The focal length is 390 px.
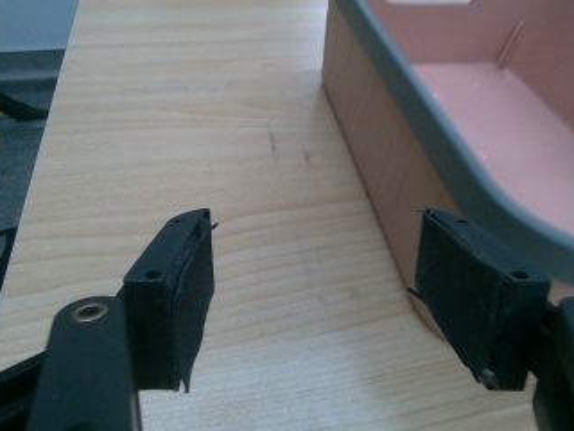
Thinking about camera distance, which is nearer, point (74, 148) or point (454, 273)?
point (454, 273)

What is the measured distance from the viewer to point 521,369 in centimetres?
7.4

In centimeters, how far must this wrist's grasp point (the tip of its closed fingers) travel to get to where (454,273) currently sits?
4.2

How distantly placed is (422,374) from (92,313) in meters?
0.151

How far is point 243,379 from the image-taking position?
0.164 m

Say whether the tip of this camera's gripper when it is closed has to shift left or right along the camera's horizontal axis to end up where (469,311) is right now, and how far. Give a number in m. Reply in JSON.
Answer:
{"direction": "right", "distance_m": 0.031}

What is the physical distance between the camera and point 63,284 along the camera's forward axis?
0.606 feet

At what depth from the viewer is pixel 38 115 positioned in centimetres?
114.3

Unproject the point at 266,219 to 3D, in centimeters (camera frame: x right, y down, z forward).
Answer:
(-1.2, 0.3, 22.1)

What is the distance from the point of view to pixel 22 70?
1228 mm

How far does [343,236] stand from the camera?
21.8cm

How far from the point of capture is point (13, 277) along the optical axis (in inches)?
7.28

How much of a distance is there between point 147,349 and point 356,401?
0.119 metres

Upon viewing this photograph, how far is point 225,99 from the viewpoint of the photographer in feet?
0.965

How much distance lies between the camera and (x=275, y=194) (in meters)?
0.234

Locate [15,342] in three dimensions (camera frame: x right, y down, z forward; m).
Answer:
(-0.119, 0.055, 0.165)

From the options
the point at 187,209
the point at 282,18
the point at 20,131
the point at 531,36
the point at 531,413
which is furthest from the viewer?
the point at 20,131

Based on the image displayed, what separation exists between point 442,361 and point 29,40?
1466mm

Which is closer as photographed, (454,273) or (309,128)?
(454,273)

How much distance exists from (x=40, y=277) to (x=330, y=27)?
23.1 cm

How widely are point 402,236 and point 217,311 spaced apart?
97 mm

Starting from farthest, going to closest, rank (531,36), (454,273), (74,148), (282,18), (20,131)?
1. (20,131)
2. (282,18)
3. (531,36)
4. (74,148)
5. (454,273)

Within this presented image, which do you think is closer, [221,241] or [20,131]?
[221,241]

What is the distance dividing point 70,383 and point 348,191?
20.5 cm

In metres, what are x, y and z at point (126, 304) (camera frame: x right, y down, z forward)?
(-0.029, 0.016, 0.068)

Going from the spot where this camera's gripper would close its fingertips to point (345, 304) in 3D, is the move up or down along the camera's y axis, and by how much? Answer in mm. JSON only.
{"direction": "down", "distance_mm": 36}

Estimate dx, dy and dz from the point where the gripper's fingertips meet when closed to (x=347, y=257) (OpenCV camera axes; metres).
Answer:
(0.026, 0.015, 0.095)
